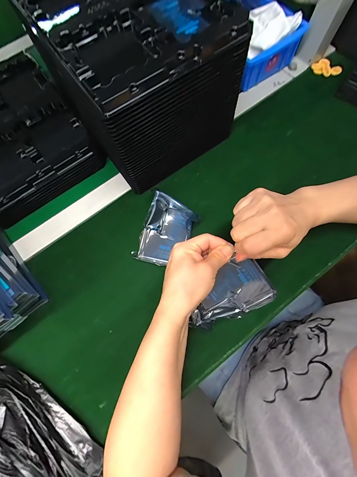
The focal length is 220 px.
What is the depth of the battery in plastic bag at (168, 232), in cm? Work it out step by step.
Edges: (178, 201), (153, 264)
Real span ≈ 10.9 cm
Span in pixels = sqrt((178 - 153)^2 + (264 - 201)^2) = 68 px
Depth = focal length * real span / span in pixels = 220 * 10.9 / 68 = 35.3 cm
